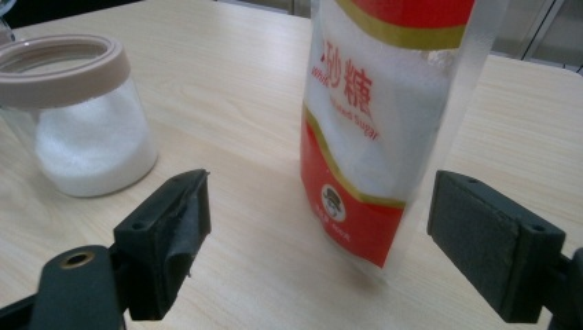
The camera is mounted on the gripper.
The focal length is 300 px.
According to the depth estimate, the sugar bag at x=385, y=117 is 11.3 cm from the camera.
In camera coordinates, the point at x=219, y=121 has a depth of 29.8 cm.
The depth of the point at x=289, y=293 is 16.6 cm.
